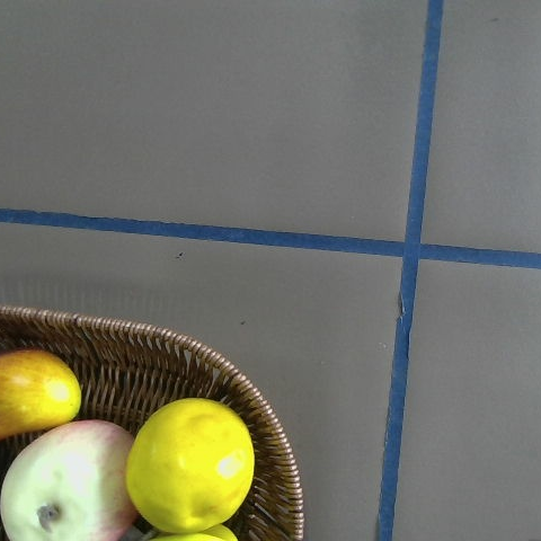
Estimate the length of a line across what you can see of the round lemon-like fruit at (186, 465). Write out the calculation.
Physical size ≈ 6.9 cm
Endpoints: (127, 465), (253, 465)
Size in pixels = 253 - 127 = 126 px
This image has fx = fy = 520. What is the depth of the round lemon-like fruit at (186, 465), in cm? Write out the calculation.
Distance = focal length · physical size / size in pixels = 520 · 6.9 / 126 = 28.5 cm
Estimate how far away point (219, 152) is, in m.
0.363
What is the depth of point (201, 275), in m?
0.362
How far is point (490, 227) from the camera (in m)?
0.342
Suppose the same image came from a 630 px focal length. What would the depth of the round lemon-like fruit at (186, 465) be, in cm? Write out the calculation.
Distance = focal length · physical size / size in pixels = 630 · 6.9 / 126 = 34.5 cm
